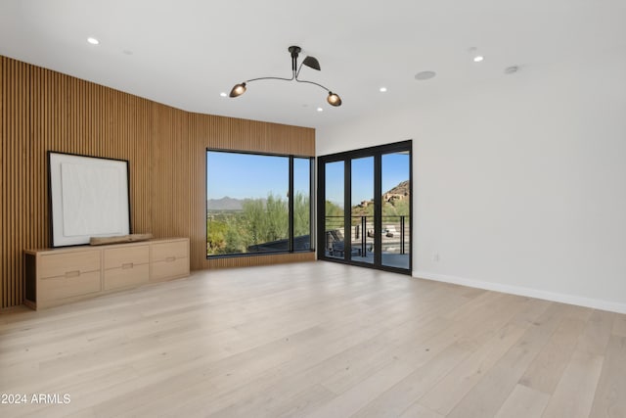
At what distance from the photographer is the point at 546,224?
12.4 ft

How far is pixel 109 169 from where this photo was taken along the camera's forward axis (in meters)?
4.43

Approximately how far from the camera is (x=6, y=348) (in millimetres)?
2494

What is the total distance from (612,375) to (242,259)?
5174 mm

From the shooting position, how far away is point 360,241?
6121mm

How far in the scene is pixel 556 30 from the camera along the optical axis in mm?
2977

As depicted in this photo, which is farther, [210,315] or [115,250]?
[115,250]

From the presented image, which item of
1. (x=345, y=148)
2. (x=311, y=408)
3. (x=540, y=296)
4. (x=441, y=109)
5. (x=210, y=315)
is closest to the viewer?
(x=311, y=408)

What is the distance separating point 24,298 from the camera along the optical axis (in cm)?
367

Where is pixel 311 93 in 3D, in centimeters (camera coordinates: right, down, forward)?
(-2, -172, 460)

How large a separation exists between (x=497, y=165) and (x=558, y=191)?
75 centimetres

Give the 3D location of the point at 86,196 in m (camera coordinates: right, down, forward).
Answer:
(-3.07, -0.17, 4.18)

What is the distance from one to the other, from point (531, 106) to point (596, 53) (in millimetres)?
741

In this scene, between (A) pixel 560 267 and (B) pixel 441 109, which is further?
(B) pixel 441 109

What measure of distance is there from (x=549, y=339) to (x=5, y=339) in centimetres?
471

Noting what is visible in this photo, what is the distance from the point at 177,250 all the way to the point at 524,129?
17.2ft

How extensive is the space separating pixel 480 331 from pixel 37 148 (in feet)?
17.5

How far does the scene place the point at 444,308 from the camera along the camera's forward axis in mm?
3428

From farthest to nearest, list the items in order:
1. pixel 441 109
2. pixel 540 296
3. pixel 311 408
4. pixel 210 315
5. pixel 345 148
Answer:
pixel 345 148 → pixel 441 109 → pixel 540 296 → pixel 210 315 → pixel 311 408

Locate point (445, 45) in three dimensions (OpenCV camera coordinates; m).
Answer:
(1.38, -1.71, 3.23)

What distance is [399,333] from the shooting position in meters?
2.77

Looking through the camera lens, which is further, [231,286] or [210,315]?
[231,286]

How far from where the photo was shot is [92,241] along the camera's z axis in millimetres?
4062
